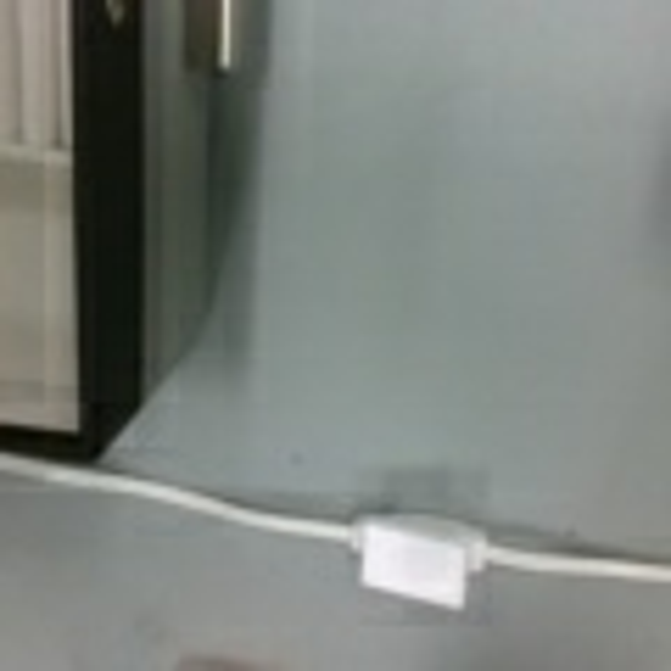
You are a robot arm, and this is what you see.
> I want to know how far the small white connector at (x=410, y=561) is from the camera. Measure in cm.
35.0 centimeters.
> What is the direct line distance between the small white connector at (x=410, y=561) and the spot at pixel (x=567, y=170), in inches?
6.6 inches.
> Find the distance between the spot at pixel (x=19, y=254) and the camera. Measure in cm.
26.1 centimeters.
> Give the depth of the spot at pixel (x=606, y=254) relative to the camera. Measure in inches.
12.6 inches.
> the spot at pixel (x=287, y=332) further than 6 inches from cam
Yes.
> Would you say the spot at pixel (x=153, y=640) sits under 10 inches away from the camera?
No.
